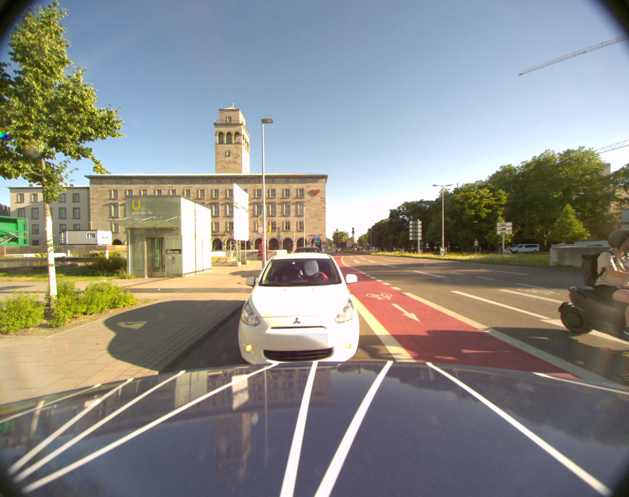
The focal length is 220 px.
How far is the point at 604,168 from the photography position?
60844mm

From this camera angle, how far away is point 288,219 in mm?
55926

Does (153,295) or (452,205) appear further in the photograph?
(452,205)

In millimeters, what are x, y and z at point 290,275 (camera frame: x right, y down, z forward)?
(-548, 529, 4777)

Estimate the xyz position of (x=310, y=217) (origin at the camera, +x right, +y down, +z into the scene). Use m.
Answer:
(-1.37, -8.51, 56.03)

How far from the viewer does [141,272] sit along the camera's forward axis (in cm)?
1133

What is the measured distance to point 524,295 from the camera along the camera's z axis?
23.1ft

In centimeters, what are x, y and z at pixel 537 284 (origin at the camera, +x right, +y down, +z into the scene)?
(870, 131, 866)

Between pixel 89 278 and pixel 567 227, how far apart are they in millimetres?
44791

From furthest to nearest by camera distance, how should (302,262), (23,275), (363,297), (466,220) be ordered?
(466,220) > (23,275) > (363,297) > (302,262)

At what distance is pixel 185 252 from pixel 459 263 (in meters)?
19.7

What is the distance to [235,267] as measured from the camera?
18782 millimetres

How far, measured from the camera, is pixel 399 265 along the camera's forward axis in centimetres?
1848

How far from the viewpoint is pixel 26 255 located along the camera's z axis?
36436mm

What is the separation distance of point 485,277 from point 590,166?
72.3m

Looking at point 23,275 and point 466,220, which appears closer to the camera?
point 23,275

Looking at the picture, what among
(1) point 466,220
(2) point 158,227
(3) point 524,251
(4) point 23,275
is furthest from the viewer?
(1) point 466,220

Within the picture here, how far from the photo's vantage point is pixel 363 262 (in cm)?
2306

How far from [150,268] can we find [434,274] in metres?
15.6

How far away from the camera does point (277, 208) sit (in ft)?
183

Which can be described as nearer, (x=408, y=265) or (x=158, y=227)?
(x=158, y=227)

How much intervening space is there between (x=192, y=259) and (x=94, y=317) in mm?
7664

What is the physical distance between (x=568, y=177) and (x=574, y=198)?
5275 mm
